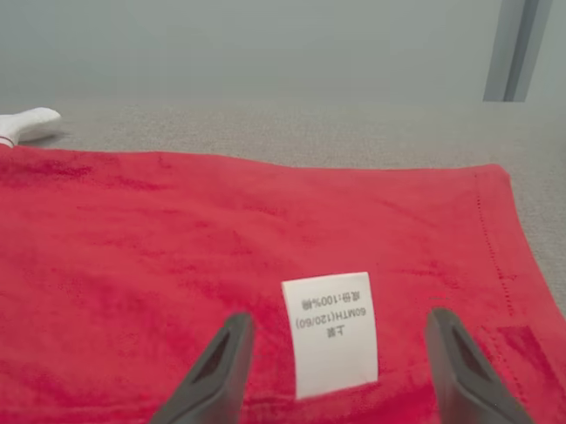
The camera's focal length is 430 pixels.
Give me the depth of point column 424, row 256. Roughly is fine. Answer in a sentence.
The camera is 7 inches from point column 424, row 256.
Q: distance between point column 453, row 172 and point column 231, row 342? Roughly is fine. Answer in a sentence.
The distance is about 7 inches.
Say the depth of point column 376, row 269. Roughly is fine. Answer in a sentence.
It's about 7 inches away.
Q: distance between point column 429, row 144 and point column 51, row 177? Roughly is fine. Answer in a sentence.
That's roughly 8 inches.
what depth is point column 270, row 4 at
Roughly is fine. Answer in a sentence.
Point column 270, row 4 sits about 25 inches away.
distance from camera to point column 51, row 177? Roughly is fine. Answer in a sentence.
Point column 51, row 177 sits about 9 inches away.
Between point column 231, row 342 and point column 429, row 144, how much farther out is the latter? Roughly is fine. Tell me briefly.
Estimated 7 inches.
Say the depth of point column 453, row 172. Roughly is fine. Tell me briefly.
Roughly 9 inches from the viewpoint.
